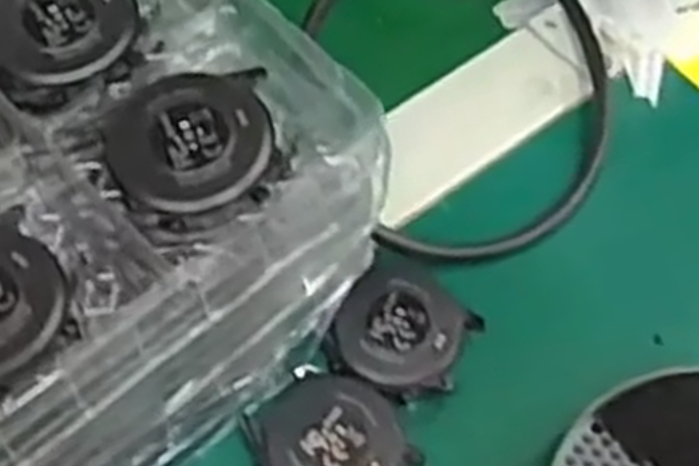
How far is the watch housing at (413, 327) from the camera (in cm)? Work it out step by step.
Edges: (344, 300), (457, 360)
Physical span ~ 4.3 cm
Span in the image = sqrt((457 - 344)**2 + (360 - 300)**2) = 128 px
Focal length ~ 1170 px
Depth = focal length * physical span / span in the image = 1170 * 4.3 / 128 = 39.3 cm
